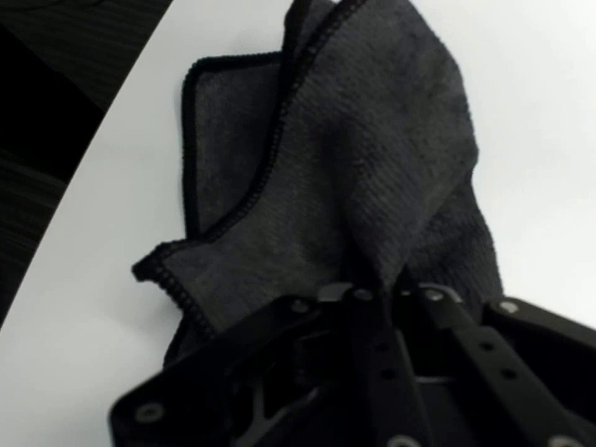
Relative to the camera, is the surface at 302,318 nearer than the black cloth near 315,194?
yes
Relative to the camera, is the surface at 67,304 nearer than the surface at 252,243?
no
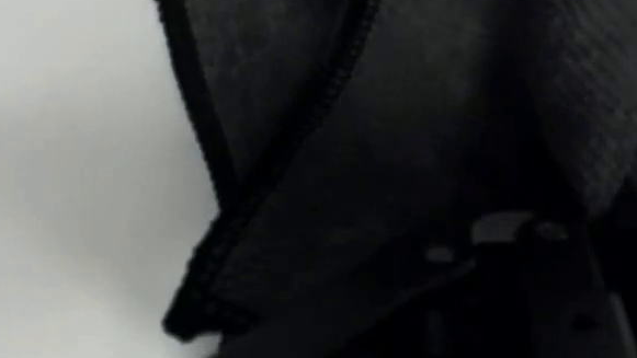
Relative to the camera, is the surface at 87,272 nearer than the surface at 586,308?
no
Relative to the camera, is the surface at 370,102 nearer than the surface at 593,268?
no
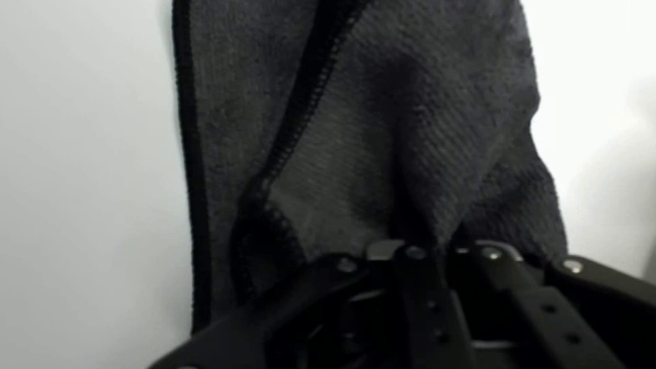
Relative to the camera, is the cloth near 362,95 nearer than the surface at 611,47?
yes
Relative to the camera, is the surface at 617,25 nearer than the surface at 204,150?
no
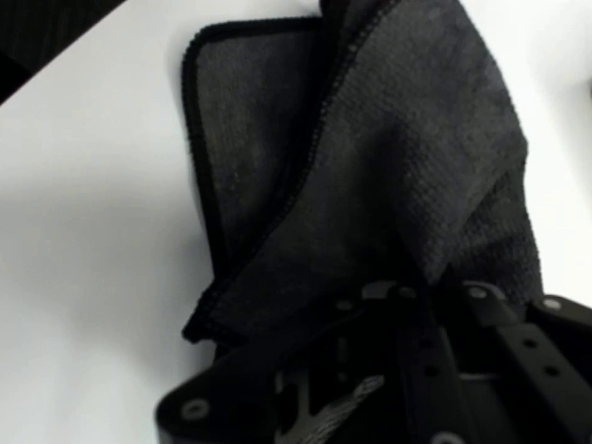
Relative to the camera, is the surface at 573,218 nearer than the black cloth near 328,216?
no
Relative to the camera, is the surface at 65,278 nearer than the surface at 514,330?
no
